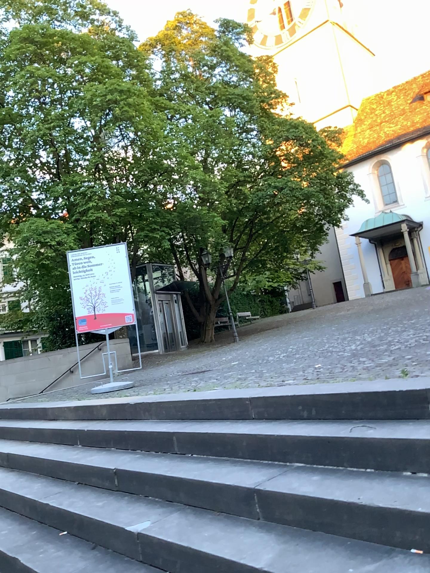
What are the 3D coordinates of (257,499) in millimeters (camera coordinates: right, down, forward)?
(200, 1005, 2178)

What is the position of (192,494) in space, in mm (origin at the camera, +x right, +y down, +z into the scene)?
(-113, 1136, 2514)

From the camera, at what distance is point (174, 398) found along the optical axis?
3756 mm

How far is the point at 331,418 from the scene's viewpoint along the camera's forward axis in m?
2.53

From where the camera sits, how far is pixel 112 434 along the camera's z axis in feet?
12.5

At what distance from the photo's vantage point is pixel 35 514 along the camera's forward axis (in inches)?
125

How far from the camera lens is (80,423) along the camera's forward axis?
428 cm

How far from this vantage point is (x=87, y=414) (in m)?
4.38

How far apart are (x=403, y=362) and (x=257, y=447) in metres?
1.72

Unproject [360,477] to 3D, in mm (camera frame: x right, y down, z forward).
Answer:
(624, 837, 2021)

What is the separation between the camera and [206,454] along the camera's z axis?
287cm

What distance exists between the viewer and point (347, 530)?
1.83m

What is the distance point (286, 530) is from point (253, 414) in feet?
3.48

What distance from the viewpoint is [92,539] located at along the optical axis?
8.82ft

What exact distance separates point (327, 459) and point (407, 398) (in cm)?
50
